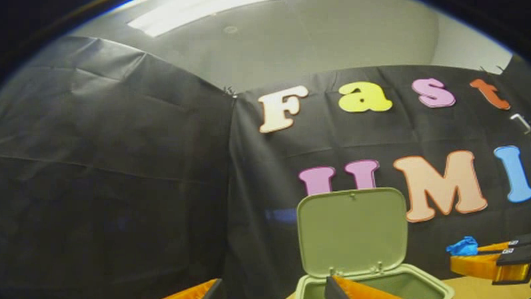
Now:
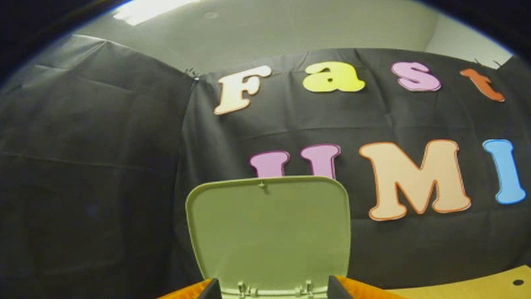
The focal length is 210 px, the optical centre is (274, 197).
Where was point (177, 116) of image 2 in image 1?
[223, 134]
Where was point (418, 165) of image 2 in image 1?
[442, 174]
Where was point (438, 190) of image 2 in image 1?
[460, 194]
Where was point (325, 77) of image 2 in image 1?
[357, 98]
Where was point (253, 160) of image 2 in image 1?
[302, 175]
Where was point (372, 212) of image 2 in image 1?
[407, 215]
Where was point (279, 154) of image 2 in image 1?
[326, 169]
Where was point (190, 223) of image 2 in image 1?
[298, 225]
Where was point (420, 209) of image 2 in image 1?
[445, 211]
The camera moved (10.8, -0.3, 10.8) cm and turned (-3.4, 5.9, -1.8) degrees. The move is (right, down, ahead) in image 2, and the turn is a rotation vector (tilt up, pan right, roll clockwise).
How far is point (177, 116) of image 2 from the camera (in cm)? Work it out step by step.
In image 1: (223, 134)
Lens distortion: too large to triangulate
Depth by eye ≈ 83.8 cm
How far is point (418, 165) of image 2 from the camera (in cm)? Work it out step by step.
In image 1: (442, 174)
Lens distortion: too large to triangulate
Depth by eye ≈ 52.3 cm
